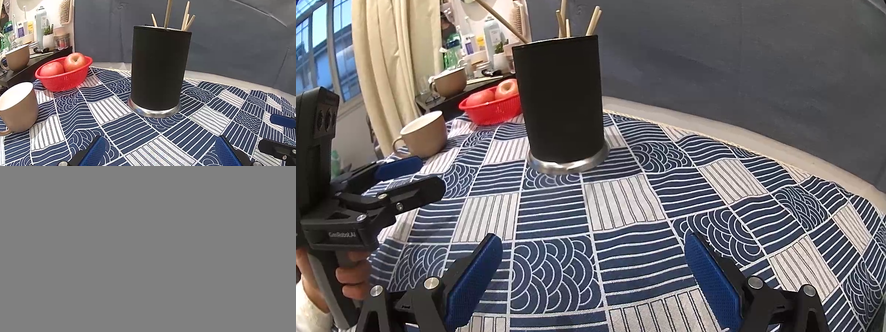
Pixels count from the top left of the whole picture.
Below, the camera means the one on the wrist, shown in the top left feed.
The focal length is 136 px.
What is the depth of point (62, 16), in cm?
37.8
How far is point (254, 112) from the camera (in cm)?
30.2
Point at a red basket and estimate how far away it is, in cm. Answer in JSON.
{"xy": [65, 78], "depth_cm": 26.3}
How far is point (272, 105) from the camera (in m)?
0.356
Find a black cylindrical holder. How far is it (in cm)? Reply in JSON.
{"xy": [160, 67], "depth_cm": 21.6}
